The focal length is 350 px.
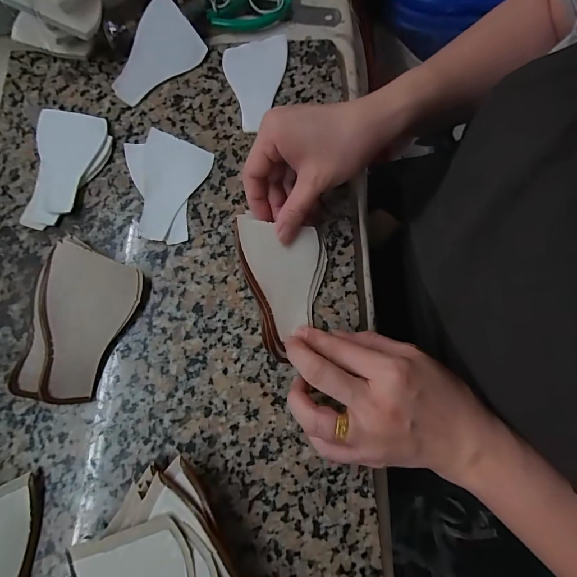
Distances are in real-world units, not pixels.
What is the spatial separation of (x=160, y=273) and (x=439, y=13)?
529mm

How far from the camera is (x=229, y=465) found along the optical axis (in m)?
0.275

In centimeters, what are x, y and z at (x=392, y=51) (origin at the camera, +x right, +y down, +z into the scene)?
(18.0, -41.4, 60.5)

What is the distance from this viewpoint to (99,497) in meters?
0.270

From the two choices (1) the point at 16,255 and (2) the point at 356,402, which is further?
(1) the point at 16,255

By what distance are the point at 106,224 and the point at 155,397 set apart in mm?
161

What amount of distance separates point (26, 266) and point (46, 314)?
5.9 centimetres

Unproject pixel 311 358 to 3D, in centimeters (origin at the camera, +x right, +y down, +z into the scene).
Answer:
(1.6, 4.8, 24.3)

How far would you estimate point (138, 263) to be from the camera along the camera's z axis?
12.34 inches

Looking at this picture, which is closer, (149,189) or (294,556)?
(294,556)

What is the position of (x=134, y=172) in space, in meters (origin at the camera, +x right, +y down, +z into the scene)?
(-0.146, -0.110, 0.331)

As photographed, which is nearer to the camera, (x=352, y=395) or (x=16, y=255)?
(x=352, y=395)

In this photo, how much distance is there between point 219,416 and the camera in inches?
11.17

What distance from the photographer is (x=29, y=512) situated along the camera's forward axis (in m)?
0.264

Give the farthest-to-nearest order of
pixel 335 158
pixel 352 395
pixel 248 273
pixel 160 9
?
1. pixel 160 9
2. pixel 248 273
3. pixel 335 158
4. pixel 352 395

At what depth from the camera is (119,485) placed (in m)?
0.273

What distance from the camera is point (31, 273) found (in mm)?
310

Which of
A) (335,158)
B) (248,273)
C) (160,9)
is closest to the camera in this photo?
(335,158)

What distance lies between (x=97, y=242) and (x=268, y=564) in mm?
292

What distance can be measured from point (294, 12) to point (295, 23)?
0.015m

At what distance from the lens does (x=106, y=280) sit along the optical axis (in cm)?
29.4

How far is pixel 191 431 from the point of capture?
28.1 cm

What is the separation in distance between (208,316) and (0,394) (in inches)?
6.92
